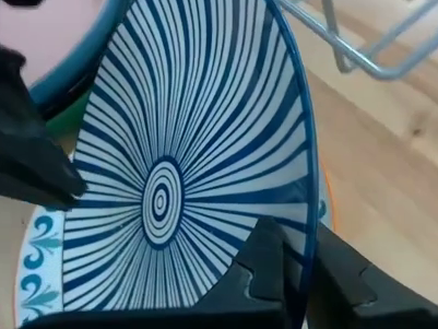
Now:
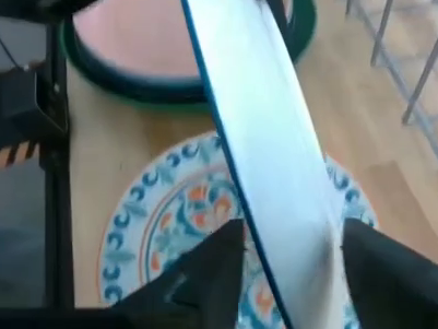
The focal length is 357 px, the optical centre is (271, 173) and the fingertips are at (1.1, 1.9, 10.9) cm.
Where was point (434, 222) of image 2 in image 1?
[371, 109]
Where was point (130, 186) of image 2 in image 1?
[31, 222]
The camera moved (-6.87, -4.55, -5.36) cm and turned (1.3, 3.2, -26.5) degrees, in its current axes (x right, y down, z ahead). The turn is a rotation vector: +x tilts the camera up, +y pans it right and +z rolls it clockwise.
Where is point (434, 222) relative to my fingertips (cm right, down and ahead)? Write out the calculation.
Match in image 1: (371, 109)
Lens distortion: small
Without the rotation = (371, 109) rotated by (-1.3, -3.2, 26.5) degrees = (366, 164)
Disparity in x = 366 − 434 = -68 px
Pixels from centre = 366 − 271 = 95 px
Depth = (focal length × move right − pixels from centre × move ahead) / disparity = (357 × (-6.87) − 95 × (-5.36)) / (-68) = (-2452.59 − (-509.2)) / (-68) = -1943.39 / (-68) = 28.6 cm
Right of the camera = (x − centre x) × depth / focal length = (434 − 271) × 28.6 / 357 = 13.1 cm
Down from the camera = (y − centre y) × depth / focal length = (222 − 173) × 28.6 / 357 = 3.9 cm
From the fingertips = (right, down, depth) − fingertips = (13.1, 3.9, 28.6) − (1.1, 1.9, 10.9) = (12.0, 2.0, 17.7) cm
Between the fingers? no
